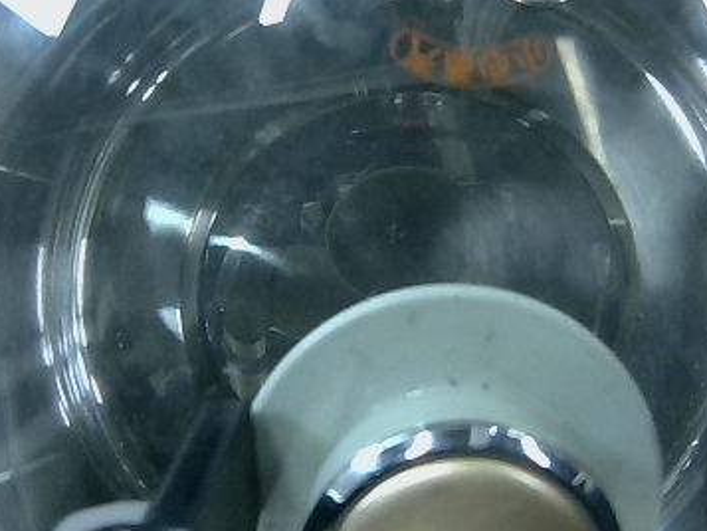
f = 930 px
<question>The spot at <488, 78> or the spot at <248, 528>, which one's closer?</question>
<answer>spot at <248, 528></answer>
<question>Which is nearest the camera out of the spot at <30, 424> and the spot at <92, 30>?</question>
<answer>spot at <92, 30></answer>
<question>camera distance: the spot at <605, 436> less than the spot at <16, 355>?</question>
<answer>yes</answer>
<question>What is the depth value of the spot at <325, 70> in cm?</question>
<answer>15.7</answer>
<question>Report the point-to-point distance between the spot at <248, 528> and the spot at <16, 355>. Give it in cm.</question>
<answer>6.8</answer>
